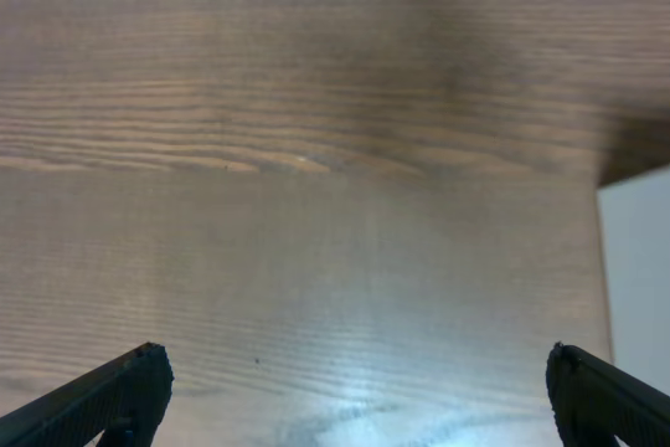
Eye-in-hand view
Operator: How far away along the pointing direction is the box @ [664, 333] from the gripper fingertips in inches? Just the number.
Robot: 4.3
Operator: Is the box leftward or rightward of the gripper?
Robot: right
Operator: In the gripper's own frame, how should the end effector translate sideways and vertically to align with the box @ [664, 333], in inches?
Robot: 7.1 right, then 3.4 down
